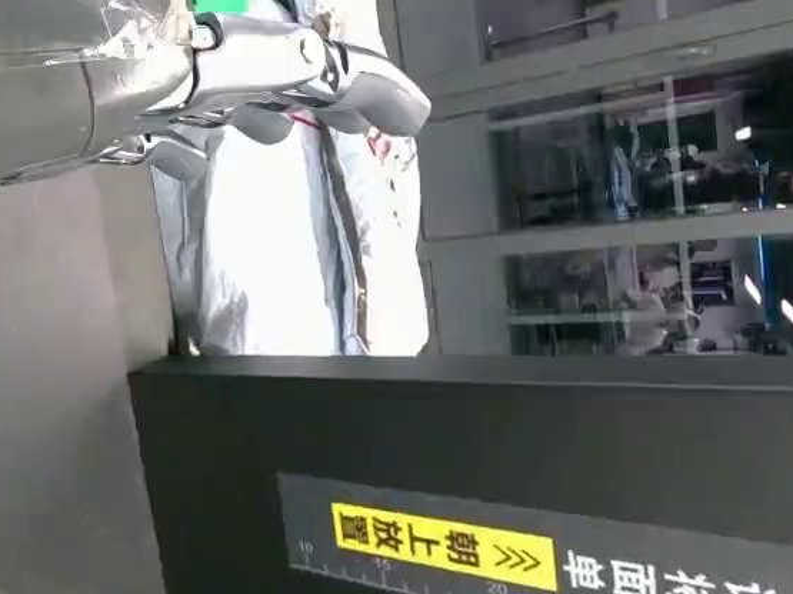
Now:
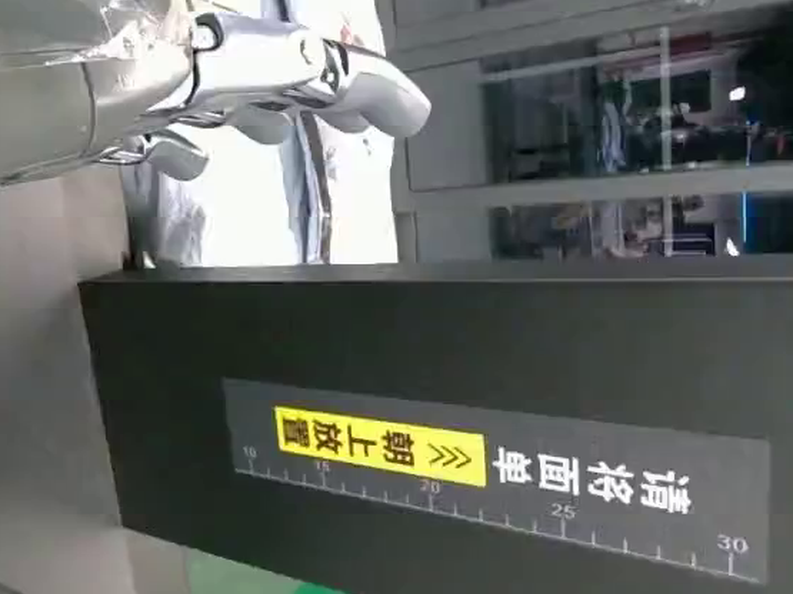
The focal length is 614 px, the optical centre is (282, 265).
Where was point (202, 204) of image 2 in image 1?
[244, 290]
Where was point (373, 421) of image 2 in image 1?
[435, 521]
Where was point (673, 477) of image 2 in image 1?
[758, 589]
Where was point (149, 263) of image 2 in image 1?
[194, 349]
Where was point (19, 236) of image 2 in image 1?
[72, 332]
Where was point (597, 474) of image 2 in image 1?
[676, 583]
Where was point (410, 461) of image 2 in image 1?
[475, 563]
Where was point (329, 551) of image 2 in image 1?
out of view
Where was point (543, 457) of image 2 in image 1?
[616, 563]
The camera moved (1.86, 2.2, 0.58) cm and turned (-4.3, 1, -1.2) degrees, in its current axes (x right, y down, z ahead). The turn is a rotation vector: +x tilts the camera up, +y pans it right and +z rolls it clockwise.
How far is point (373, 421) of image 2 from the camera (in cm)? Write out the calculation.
In image 1: (435, 521)
Lens distortion: small
Without the rotation = (435, 521) rotated by (4.3, -1, 1.2) degrees = (415, 470)
Disparity in y = 470 - 421 = 49 px
Pixels from centre = 470 - 265 = 205 px
Depth = (focal length * move down - pixels from centre * move ahead) / disparity = (614 * 2.2 - 205 * 0.58) / 49 = (1350.8 - 118.9) / 49 = 1231.9 / 49 = 25.1 cm
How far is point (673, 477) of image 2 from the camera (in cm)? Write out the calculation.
In image 1: (758, 589)
Lens distortion: small
Without the rotation = (758, 589) rotated by (4.3, -1, 1.2) degrees = (719, 538)
Disparity in y = 538 - 477 = 61 px
Pixels from centre = 538 - 265 = 273 px
Depth = (focal length * move down - pixels from centre * move ahead) / disparity = (614 * 2.2 - 273 * 0.58) / 61 = (1350.8 - 158.34) / 61 = 1192.46 / 61 = 19.5 cm
